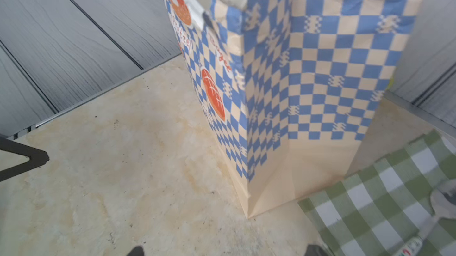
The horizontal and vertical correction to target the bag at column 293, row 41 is 4.6 cm to the right and 7.2 cm up.
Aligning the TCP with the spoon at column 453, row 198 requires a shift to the right.
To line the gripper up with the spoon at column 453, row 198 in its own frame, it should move 26.1 cm to the right and 8.8 cm down.
